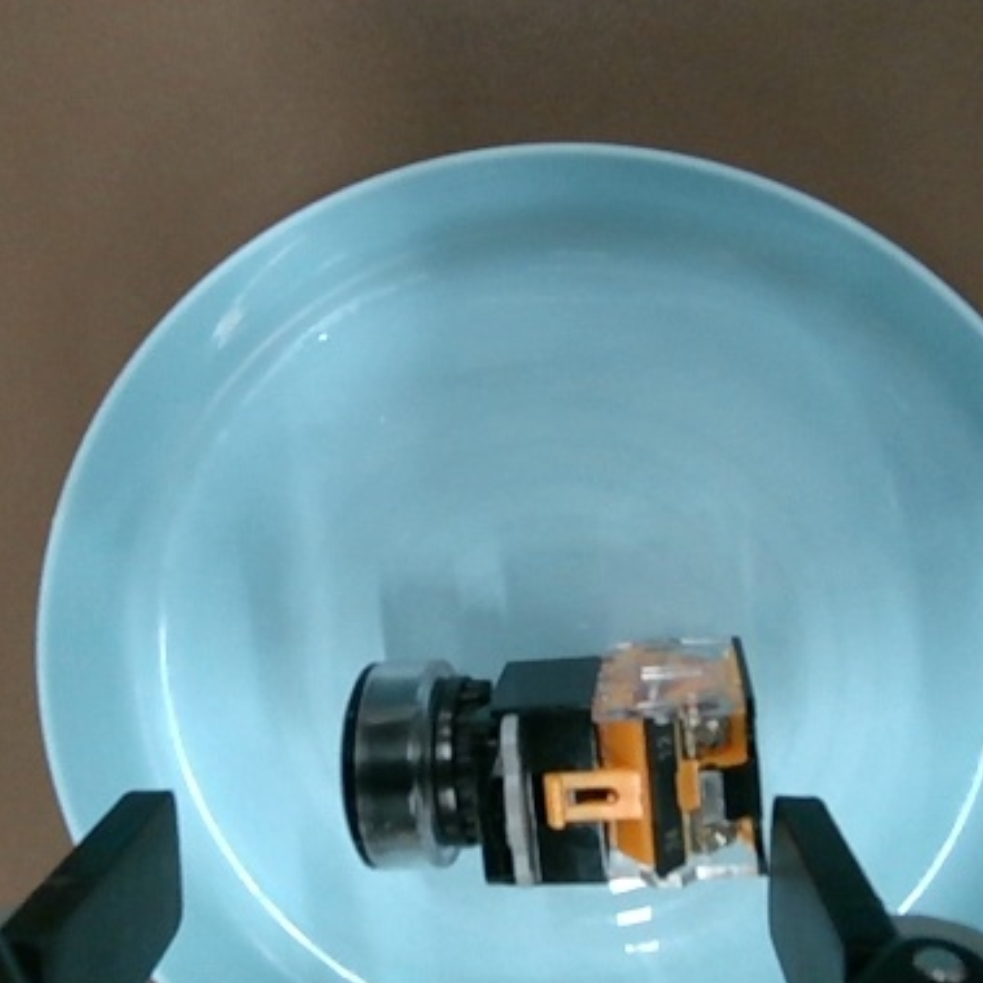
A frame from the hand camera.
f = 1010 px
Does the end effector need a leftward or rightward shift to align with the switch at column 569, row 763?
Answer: right
